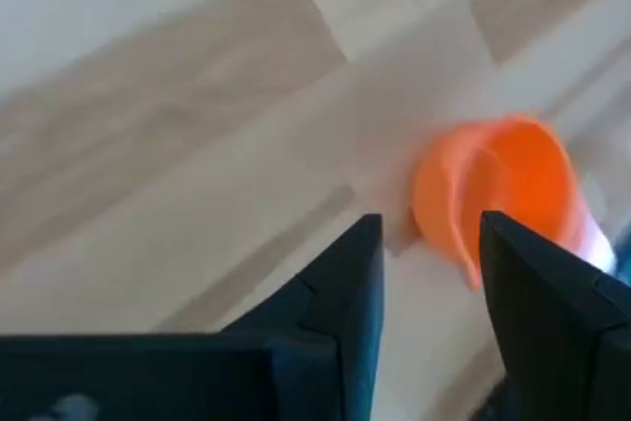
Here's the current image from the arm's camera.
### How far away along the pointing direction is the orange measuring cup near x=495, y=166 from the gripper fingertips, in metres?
0.158 m

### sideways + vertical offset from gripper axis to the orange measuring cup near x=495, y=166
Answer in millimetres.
50 mm to the right, then 48 mm down

